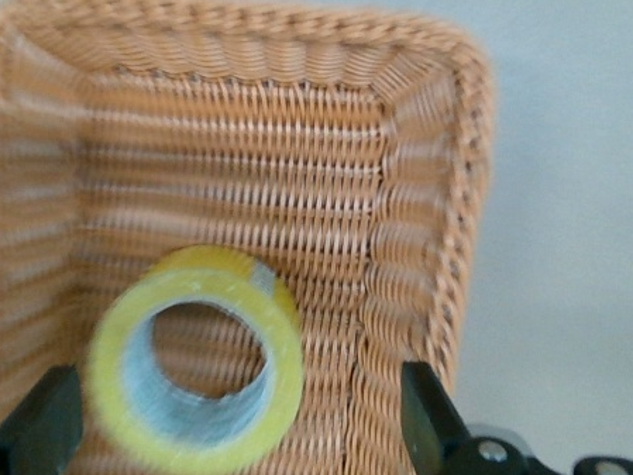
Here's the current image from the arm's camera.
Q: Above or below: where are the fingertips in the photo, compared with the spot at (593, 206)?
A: The fingertips appear below the spot at (593, 206) in the photo.
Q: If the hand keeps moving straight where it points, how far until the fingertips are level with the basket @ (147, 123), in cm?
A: The basket @ (147, 123): 15.7 cm.
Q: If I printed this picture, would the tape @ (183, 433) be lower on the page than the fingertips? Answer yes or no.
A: Yes.
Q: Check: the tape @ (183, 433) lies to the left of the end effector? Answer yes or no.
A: Yes.
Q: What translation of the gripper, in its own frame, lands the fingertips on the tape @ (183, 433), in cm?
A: The gripper should go 3.7 cm left, 9.2 cm down and 11.5 cm forward.
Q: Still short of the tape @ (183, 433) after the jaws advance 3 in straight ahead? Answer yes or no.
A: Yes.
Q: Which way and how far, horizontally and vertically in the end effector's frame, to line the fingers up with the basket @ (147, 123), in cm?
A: Shift 6.2 cm left and 7.1 cm up.
